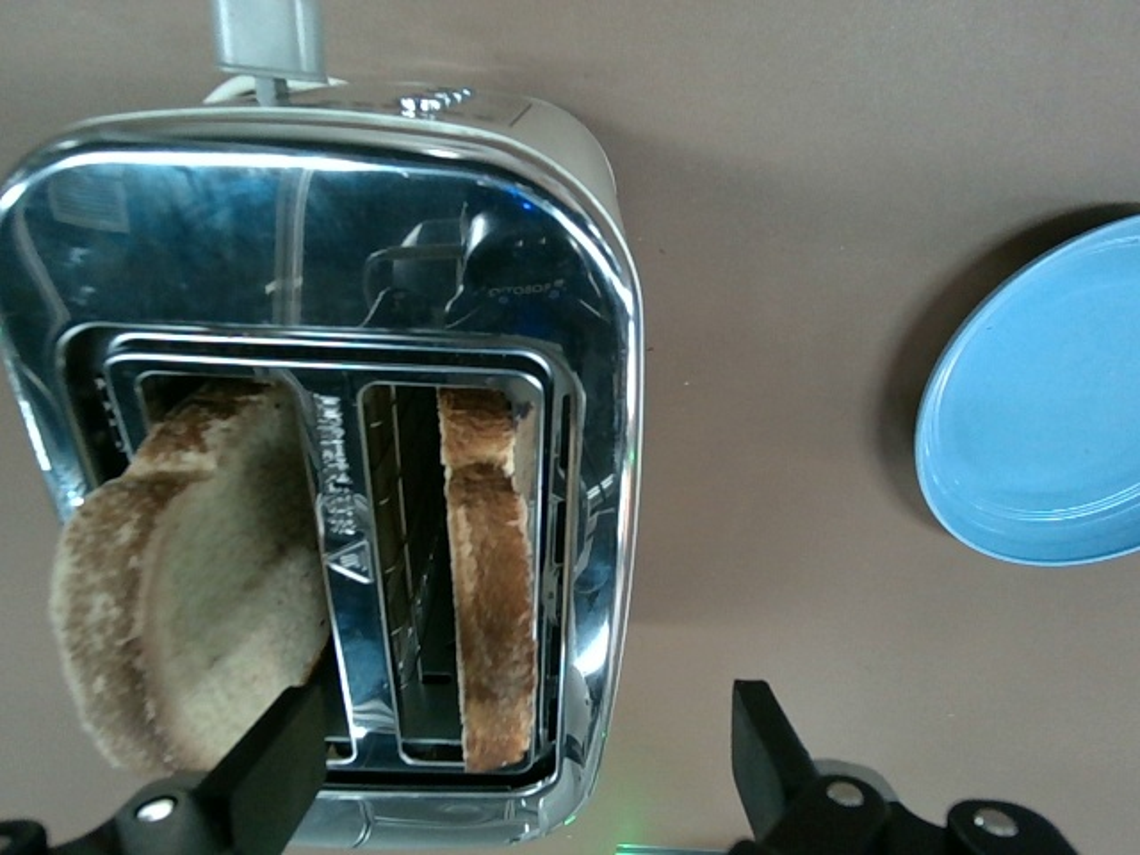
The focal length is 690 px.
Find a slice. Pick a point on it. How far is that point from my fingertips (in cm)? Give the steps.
Where the fingertips would meet: pixel (532, 696), depth ≈ 16.4 cm
Slice: pixel (488, 464), depth ≈ 16.1 cm
Forward = object depth - fingertip depth = 16.1 - 16.4 = -0.3 cm
Right of the fingertips ≈ -1.0 cm
Down from the fingertips ≈ -5.6 cm
Straight-line distance = sqrt(forward^2 + right^2 + down^2) = sqrt((-0.3)^2 + (-1.0)^2 + (-5.6)^2) = 5.7 cm
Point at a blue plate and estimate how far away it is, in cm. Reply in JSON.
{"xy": [1026, 449], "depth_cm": 37.3}
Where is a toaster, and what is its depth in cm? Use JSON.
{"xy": [369, 248], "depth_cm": 14.4}
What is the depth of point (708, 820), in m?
0.55
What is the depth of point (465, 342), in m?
0.15
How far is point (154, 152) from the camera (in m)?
0.14
